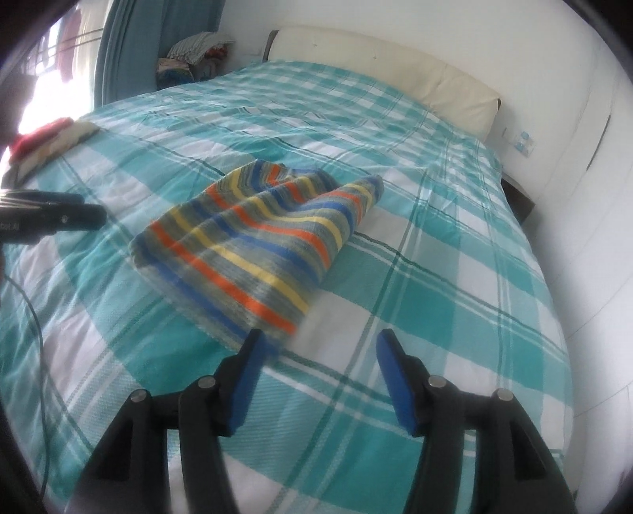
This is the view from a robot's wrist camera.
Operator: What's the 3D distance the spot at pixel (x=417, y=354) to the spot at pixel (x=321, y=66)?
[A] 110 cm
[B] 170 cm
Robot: B
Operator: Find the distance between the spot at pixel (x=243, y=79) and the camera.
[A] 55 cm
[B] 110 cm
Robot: B
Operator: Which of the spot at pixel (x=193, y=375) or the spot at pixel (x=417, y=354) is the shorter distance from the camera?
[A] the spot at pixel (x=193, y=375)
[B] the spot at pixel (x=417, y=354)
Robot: A
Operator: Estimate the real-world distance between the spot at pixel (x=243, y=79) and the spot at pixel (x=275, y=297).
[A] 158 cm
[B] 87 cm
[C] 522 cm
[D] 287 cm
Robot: A
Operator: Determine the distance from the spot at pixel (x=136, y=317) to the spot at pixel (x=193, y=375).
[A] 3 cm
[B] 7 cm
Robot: B
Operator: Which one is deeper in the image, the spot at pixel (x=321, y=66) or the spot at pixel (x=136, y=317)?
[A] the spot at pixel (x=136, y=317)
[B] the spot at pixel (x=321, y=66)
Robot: B
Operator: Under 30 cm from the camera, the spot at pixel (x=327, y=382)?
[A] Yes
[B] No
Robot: A
